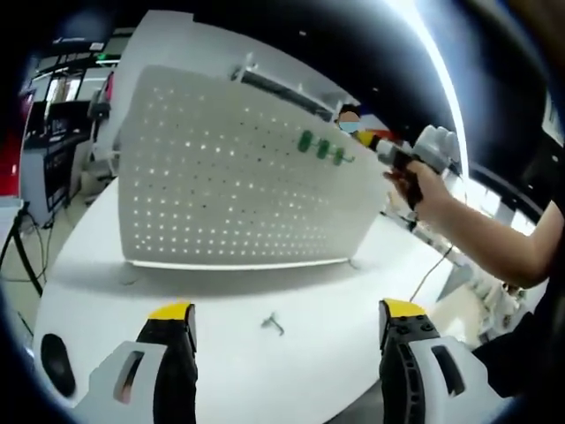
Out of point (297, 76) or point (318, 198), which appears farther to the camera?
point (297, 76)

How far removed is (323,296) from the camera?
0.44 metres

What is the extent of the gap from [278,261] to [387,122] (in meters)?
4.55

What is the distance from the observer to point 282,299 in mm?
386

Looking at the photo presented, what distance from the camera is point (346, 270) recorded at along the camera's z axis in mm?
589

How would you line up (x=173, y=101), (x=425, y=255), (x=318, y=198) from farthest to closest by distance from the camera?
(x=425, y=255)
(x=318, y=198)
(x=173, y=101)

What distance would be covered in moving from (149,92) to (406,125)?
4727 millimetres

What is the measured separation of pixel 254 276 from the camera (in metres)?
0.43

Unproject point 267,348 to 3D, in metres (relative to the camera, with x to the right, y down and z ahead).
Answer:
(-0.030, 0.225, 0.261)

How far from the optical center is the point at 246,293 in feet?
1.20

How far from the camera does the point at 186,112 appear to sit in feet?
0.74

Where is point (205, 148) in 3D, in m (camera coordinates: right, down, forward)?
(-0.129, -0.108, 0.268)

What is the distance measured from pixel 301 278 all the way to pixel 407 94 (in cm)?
354.4

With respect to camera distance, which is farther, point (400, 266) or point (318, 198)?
point (400, 266)

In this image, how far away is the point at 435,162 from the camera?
0.21m

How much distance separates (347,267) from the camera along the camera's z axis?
61.3cm

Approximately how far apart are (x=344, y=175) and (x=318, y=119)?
162 mm
